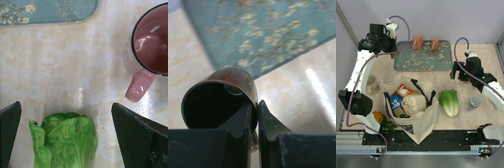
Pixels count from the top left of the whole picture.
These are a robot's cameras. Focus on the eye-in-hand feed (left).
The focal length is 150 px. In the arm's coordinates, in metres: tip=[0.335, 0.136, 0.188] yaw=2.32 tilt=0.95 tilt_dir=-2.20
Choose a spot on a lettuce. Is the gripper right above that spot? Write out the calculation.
Lettuce: at (65, 140)
Where the gripper would land: (89, 99)
Error right in the image ~ -0.030 m
Error up in the image ~ -0.064 m
Image right, in the arm's axes = (cos(yaw), sin(yaw)) = (cos(2.32), sin(2.32)) = (-0.681, 0.732)
Image up, in the arm's axes = (-sin(yaw), cos(yaw)) = (-0.732, -0.681)
Move = error right * image right + error up * image up = -0.030 * (-0.681, 0.732) + (-0.064) * (-0.732, -0.681) = (0.067, 0.022) m
New position = tip + move = (0.335, 0.136) + (0.067, 0.022) = (0.402, 0.158) m
Length of the move = sqrt(0.067**2 + 0.022**2) = 0.071 m
Lined up (within 0.02 m)? 0.071 >= 0.02, so no
